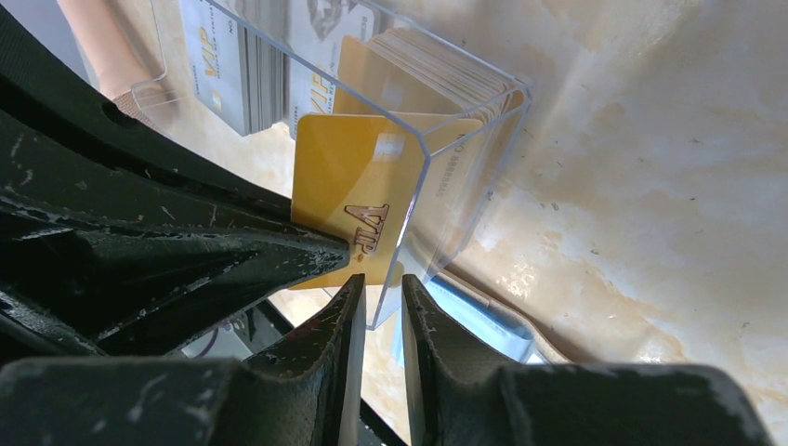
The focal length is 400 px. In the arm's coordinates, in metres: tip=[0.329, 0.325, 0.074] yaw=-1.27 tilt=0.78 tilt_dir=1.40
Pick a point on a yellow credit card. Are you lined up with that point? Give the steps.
Yellow credit card: pixel (360, 155)
Spot straight below the gripper: (423, 252)
Error right in the image ≈ -0.001 m
Error up in the image ≈ 0.052 m
Image right, in the arm's axes = (cos(yaw), sin(yaw)) = (cos(-1.27), sin(-1.27)) = (0.296, -0.955)
Image up, in the arm's axes = (-sin(yaw), cos(yaw)) = (0.955, 0.296)
Move = error right × image right + error up × image up = -0.001 × (0.296, -0.955) + 0.052 × (0.955, 0.296) = (0.049, 0.016) m
Goal = tip + move = (0.329, 0.325) + (0.049, 0.016) = (0.378, 0.341) m
Length of the move = √(0.049² + 0.016²) = 0.052 m
Lined up (within 0.02 m)? 0.052 ≥ 0.02, so no
